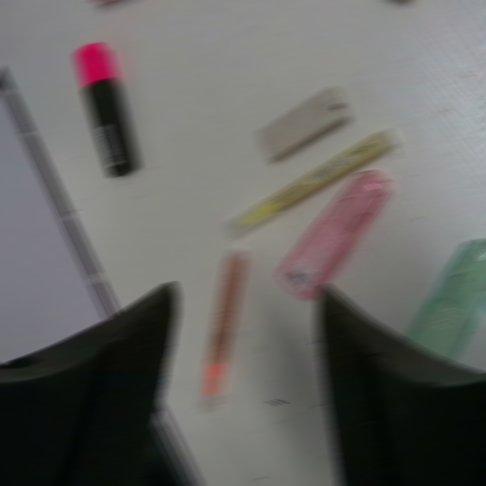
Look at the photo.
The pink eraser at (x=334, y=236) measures 25 mm across.
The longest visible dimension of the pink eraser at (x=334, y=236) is 85 mm.
